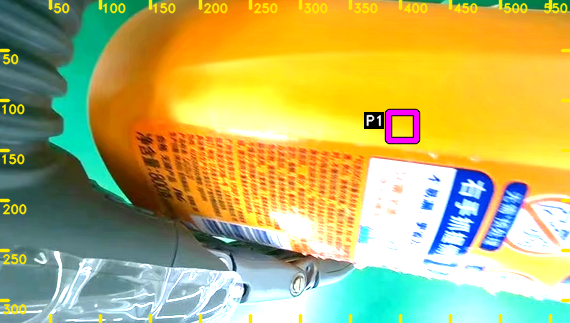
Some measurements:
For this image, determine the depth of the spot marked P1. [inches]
2.8 in.

